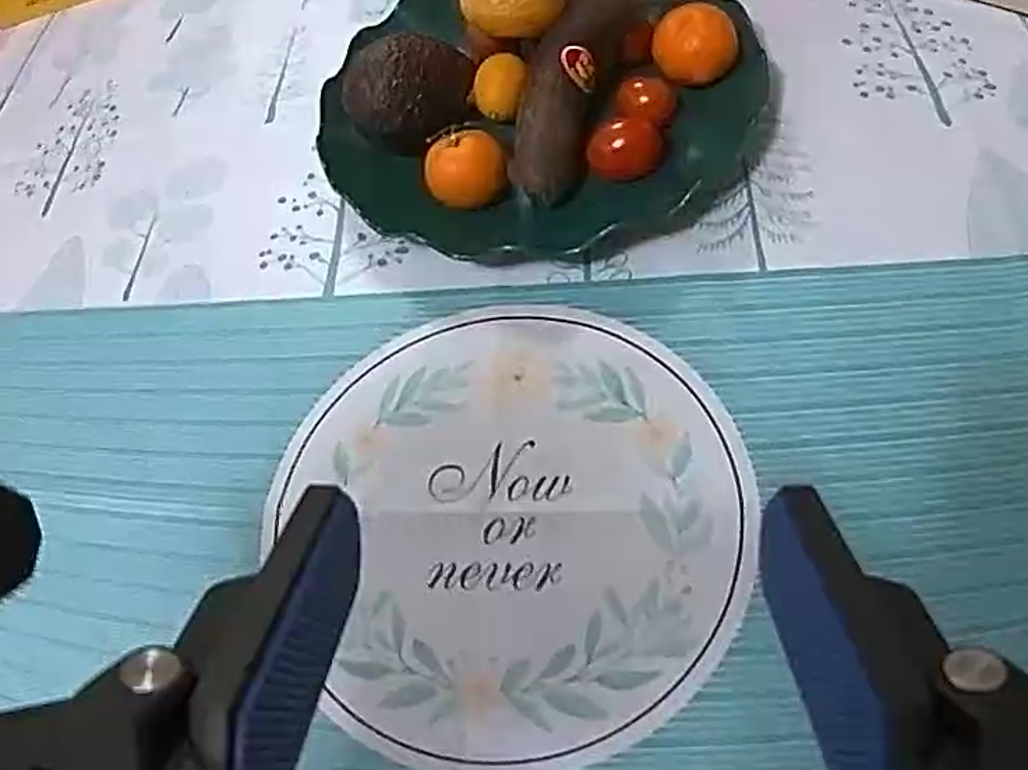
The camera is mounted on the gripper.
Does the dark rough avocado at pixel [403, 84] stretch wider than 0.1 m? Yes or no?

no

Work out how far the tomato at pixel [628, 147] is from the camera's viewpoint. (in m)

0.400 m

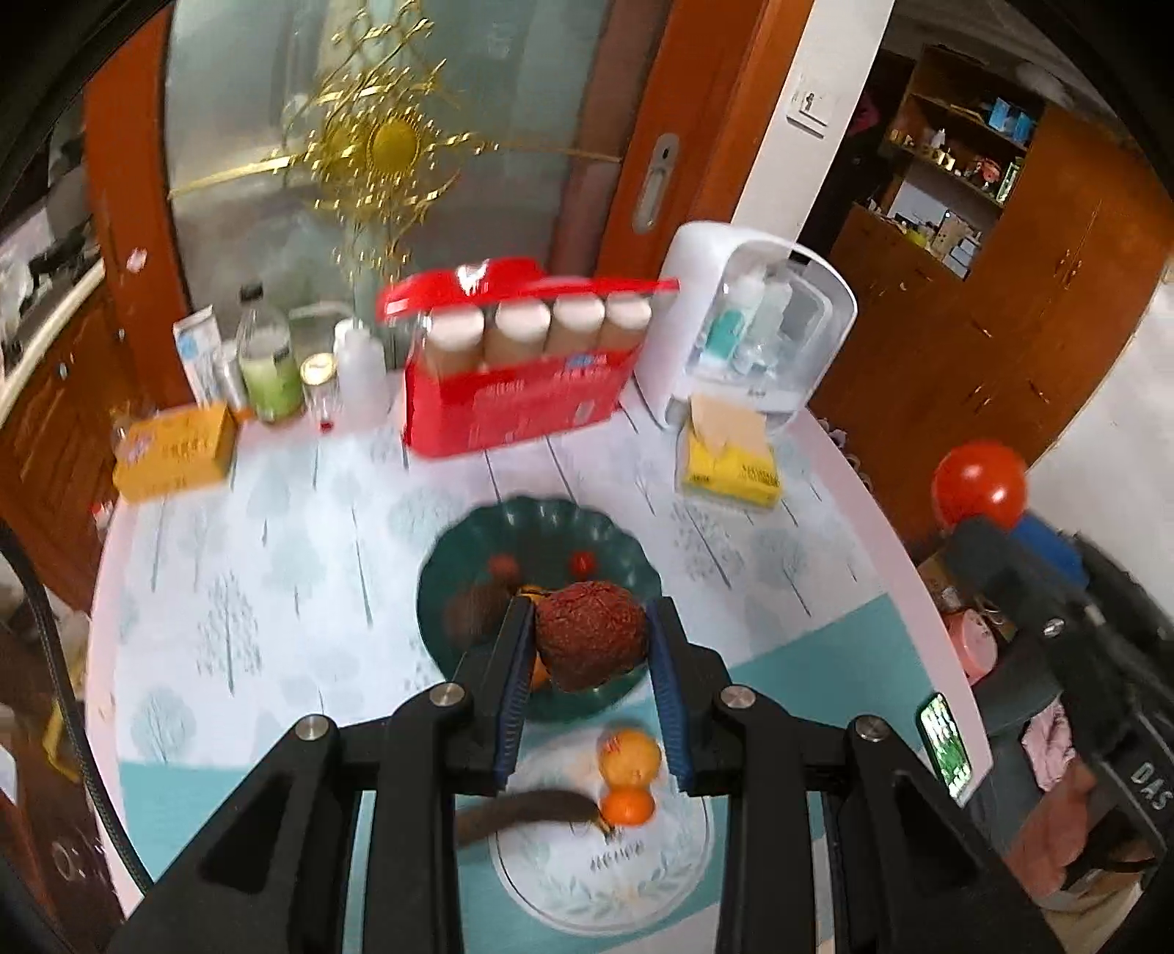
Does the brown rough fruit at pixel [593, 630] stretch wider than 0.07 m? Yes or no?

no

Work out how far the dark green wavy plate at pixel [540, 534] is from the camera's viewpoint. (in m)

0.480 m

